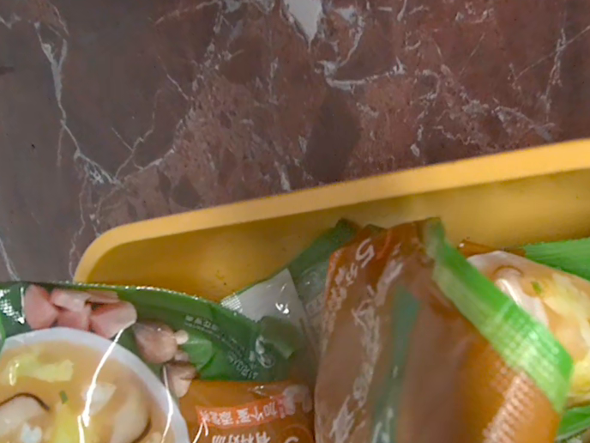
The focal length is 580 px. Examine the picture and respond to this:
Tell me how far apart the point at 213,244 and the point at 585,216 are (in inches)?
4.79

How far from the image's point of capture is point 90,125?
12.18 inches

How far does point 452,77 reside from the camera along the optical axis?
7.71 inches

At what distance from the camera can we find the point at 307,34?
0.227m

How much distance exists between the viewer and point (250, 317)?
233mm

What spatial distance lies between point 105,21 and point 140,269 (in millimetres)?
123

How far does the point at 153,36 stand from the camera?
0.898ft

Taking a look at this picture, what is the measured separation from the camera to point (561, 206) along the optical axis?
0.139 metres

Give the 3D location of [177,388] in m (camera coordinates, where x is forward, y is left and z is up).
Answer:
(0.207, 0.039, -0.055)

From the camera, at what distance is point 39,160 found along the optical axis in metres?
0.339

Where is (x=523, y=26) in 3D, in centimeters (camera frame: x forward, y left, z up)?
(17.9, -7.3, 5.8)

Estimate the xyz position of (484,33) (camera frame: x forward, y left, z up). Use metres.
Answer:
(0.187, -0.063, 0.057)

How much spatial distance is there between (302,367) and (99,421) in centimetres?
6.8

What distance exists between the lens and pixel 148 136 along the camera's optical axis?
11.34 inches

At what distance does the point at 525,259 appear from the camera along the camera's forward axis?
0.139 meters
